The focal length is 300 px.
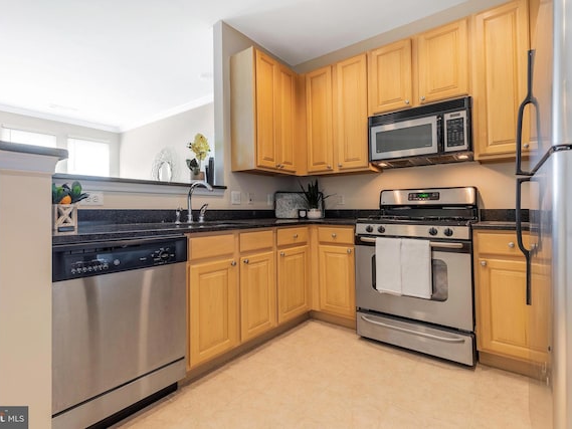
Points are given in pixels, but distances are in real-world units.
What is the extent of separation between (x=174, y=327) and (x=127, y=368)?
280 mm

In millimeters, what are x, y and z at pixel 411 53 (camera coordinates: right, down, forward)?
(1053, -1350, 2515)

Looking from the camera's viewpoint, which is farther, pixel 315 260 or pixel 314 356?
pixel 315 260

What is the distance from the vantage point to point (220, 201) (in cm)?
266

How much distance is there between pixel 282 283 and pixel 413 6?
2.56 meters

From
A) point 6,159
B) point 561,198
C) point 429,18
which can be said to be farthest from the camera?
point 429,18

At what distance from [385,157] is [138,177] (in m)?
5.04

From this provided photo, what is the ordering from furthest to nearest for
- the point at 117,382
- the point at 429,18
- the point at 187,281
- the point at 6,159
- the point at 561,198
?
the point at 429,18 → the point at 187,281 → the point at 117,382 → the point at 6,159 → the point at 561,198

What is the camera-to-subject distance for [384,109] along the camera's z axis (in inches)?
104

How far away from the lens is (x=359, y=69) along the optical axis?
278cm

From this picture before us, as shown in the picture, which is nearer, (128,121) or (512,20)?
(512,20)

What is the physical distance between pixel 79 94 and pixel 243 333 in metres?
4.55

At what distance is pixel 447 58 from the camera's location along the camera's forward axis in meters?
2.35

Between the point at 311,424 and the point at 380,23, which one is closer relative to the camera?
the point at 311,424

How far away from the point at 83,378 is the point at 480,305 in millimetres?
2269

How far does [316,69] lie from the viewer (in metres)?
3.13

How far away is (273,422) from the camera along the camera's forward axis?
145 cm

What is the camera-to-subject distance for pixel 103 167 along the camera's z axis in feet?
20.5

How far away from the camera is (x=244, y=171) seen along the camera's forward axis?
9.17ft

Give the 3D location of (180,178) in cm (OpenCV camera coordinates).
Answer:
(-179, -61, 499)

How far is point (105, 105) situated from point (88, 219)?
13.5ft

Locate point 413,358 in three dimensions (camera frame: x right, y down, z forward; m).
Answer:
(0.90, 1.02, 2.12)

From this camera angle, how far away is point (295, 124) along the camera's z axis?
312 cm
